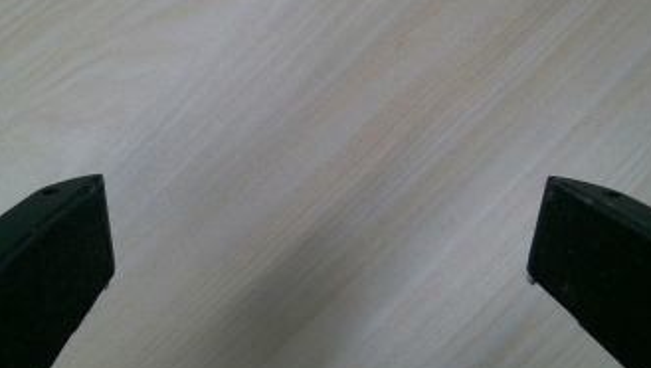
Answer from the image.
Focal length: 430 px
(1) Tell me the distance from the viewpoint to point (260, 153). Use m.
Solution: 0.165
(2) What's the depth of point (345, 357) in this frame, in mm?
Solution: 154
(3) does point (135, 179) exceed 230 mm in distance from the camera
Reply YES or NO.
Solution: NO
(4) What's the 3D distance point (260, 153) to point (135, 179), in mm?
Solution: 48
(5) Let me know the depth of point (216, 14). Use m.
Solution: 0.175
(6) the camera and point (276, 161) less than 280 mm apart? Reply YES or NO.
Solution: YES
